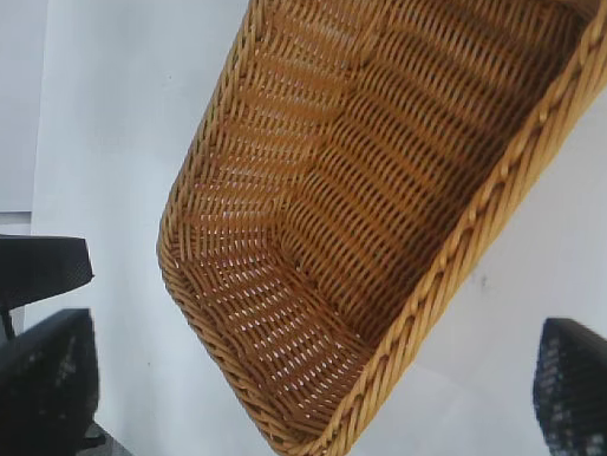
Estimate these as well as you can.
If you stretched a string from the surface at (281, 200) straight to the surface at (402, 36), how long would it be?

Straight-line distance, the surface at (281, 200) to the surface at (402, 36): 0.135 m.

What's the depth of the surface at (425, 242) in this frame?

The estimated depth of the surface at (425, 242) from the camera is 0.337 m.

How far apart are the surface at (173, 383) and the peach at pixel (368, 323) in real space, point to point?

The camera can't see the peach from here.

Camera-to-empty basket at pixel (384, 187) range?

Seen from the camera, the empty basket at pixel (384, 187) lies at a depth of 0.355 m.

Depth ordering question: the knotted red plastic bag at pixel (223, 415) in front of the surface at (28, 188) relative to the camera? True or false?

I don't see a knotted red plastic bag.

